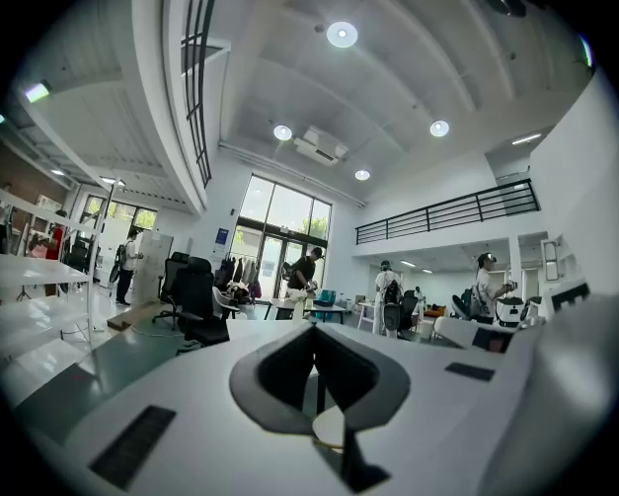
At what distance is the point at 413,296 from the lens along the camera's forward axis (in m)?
2.52

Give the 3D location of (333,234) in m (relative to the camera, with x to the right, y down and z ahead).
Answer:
(0.936, -0.528, 5.833)

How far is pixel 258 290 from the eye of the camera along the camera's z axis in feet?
13.28

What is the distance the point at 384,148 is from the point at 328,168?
2.34 m

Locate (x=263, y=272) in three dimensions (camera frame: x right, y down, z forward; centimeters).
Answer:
(-148.8, 77.6, 463.3)

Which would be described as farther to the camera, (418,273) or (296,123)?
(418,273)

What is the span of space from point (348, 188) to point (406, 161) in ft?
8.45

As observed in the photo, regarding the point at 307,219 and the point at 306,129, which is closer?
the point at 306,129

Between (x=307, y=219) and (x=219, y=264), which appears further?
(x=307, y=219)

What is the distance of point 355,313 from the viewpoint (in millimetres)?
5175

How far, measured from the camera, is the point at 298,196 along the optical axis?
222.10 inches

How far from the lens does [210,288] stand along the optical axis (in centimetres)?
155.4

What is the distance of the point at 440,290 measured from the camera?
553.3 cm

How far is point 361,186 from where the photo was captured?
21.018 ft

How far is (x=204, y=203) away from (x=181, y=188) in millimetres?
1408

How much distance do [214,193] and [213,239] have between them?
1.48 meters

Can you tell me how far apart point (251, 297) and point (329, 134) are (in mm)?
5305

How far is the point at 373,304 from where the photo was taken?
2746 millimetres

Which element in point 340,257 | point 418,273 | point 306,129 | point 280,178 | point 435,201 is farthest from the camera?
point 418,273

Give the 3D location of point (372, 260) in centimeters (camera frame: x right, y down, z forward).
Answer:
(283.1, 55.1, 637.6)

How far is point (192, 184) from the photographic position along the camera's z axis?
8.180 feet

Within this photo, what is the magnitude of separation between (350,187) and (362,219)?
1.55 m

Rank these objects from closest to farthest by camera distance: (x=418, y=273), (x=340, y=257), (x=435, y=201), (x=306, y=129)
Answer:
(x=435, y=201) → (x=306, y=129) → (x=340, y=257) → (x=418, y=273)
